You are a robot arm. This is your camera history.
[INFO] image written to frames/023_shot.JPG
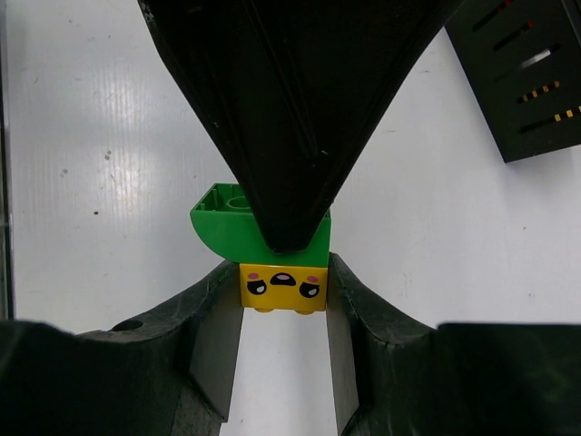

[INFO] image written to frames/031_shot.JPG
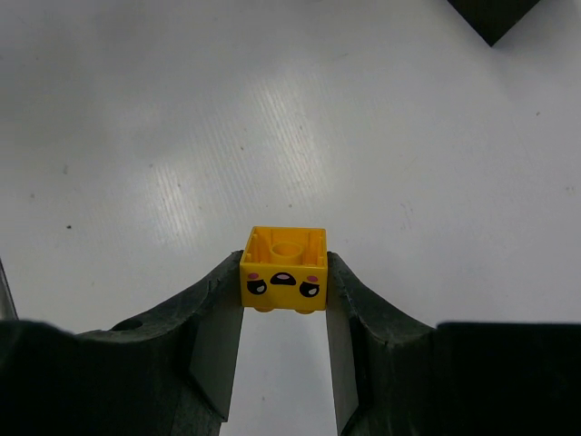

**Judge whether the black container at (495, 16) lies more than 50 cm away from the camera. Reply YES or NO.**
NO.

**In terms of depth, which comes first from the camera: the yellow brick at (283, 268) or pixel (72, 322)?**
yellow brick at (283, 268)

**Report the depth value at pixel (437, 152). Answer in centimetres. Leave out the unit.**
35.6

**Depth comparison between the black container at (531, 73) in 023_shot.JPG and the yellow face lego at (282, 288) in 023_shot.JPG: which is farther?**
black container

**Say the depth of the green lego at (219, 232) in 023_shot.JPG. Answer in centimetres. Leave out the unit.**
12.2

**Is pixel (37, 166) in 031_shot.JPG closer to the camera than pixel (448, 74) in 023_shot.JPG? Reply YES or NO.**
YES.

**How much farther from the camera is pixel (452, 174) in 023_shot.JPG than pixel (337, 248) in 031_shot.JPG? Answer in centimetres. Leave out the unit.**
7.2

